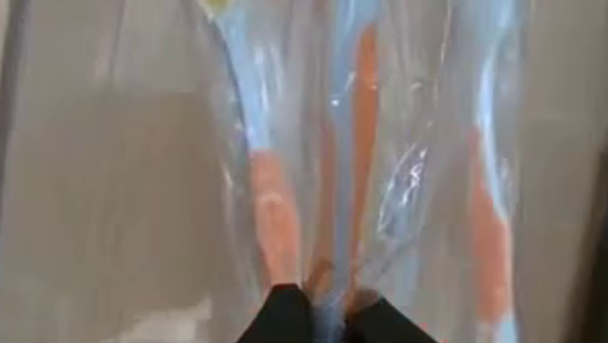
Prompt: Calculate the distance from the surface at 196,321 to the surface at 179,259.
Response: 0.018 metres

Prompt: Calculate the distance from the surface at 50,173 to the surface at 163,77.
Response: 0.039 metres

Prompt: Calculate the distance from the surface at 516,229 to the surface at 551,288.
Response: 0.022 metres

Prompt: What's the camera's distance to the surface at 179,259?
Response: 0.180 metres

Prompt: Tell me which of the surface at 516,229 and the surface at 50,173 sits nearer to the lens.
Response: the surface at 50,173

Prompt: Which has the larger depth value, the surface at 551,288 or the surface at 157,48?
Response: the surface at 551,288

